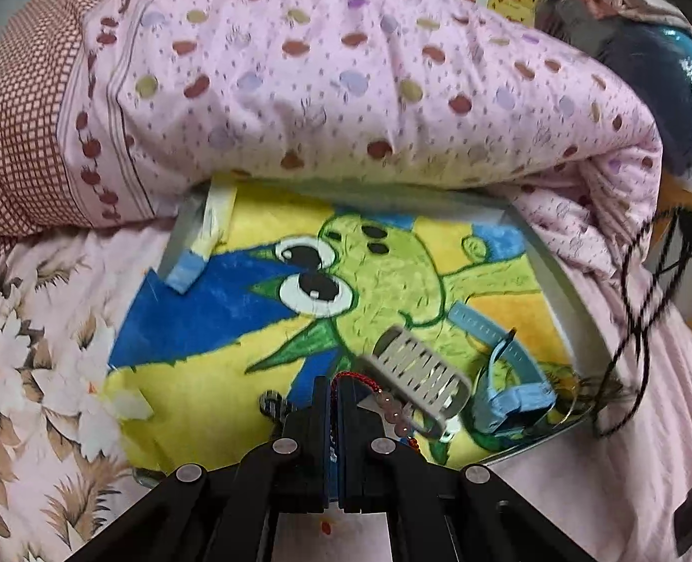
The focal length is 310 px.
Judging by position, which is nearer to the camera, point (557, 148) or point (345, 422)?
point (345, 422)

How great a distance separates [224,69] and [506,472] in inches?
12.48

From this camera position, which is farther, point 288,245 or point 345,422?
point 288,245

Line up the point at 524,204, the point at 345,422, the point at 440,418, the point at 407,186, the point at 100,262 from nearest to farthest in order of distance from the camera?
the point at 345,422 < the point at 440,418 < the point at 100,262 < the point at 407,186 < the point at 524,204

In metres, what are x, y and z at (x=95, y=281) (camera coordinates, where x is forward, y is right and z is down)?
(0.189, -0.202, -0.005)

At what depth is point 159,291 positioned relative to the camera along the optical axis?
0.541 feet

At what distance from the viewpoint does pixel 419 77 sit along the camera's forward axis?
181 mm

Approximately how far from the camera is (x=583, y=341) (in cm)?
21.8

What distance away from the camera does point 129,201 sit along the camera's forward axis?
0.654 ft

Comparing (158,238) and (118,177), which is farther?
(158,238)

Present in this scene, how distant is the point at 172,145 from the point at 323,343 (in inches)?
6.78

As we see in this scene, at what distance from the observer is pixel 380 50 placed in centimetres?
17.7

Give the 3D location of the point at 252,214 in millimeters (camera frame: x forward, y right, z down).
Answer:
(255, -80, -59)

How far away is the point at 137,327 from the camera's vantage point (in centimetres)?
13.5

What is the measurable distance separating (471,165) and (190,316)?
0.239 metres

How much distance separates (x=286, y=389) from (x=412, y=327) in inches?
3.89

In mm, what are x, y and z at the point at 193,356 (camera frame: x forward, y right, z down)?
(167, -93, 45)

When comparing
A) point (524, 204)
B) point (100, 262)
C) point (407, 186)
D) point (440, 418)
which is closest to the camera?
point (440, 418)

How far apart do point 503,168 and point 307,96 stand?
0.557ft

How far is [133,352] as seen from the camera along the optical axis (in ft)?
0.413

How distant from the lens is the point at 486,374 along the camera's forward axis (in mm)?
170

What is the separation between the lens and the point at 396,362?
0.138 meters

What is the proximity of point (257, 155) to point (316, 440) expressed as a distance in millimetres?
187
